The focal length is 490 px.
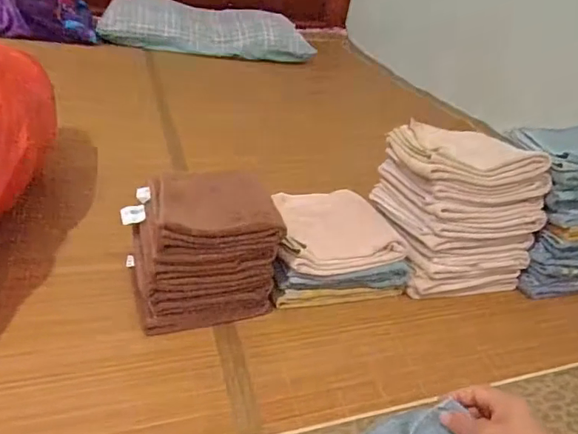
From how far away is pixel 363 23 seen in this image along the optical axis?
2.026m

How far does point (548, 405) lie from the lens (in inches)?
20.38

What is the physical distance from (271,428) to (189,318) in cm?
14.8

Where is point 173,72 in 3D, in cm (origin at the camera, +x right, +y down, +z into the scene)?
(-35.6, -44.4, 150.5)

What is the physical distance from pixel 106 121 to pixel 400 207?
70.8 cm

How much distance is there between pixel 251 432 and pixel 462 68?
1.680 m

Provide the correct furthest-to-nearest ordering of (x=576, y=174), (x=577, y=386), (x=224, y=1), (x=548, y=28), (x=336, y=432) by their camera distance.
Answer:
(x=224, y=1) → (x=548, y=28) → (x=576, y=174) → (x=577, y=386) → (x=336, y=432)

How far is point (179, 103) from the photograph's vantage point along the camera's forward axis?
1548 mm

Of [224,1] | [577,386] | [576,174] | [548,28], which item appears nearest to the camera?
[577,386]

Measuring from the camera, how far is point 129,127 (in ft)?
3.597

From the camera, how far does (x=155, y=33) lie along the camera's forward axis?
156.5 cm

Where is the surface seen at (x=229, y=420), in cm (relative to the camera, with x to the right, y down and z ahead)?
(-5.8, 19.7, 47.2)

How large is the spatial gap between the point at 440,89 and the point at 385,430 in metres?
1.676

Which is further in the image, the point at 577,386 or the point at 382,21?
the point at 382,21

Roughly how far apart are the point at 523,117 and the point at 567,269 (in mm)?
1068

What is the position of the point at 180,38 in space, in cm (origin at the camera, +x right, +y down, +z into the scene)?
(-35.2, -58.2, 158.8)

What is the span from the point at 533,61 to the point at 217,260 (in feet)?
4.707

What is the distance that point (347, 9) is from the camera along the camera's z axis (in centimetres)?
203.3

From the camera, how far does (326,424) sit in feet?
1.569

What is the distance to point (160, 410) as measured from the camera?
0.479m

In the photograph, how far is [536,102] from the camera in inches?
60.56

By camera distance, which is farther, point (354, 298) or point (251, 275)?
point (354, 298)
